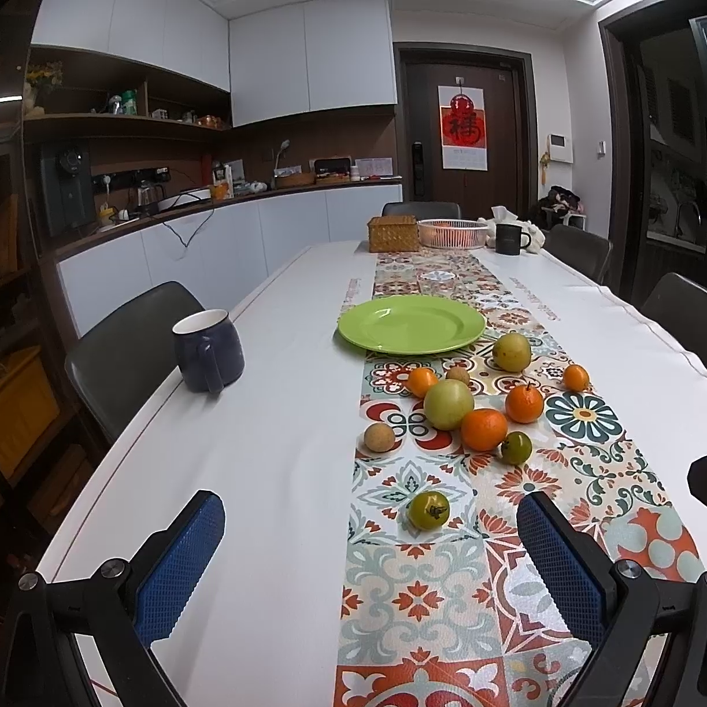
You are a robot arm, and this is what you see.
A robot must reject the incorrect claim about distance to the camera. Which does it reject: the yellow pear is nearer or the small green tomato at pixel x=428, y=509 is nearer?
the yellow pear is nearer
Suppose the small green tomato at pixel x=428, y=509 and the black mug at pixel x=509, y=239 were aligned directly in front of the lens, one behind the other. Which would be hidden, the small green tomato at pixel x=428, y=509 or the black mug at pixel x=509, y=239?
the black mug
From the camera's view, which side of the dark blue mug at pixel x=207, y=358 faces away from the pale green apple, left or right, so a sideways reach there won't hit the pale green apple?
left
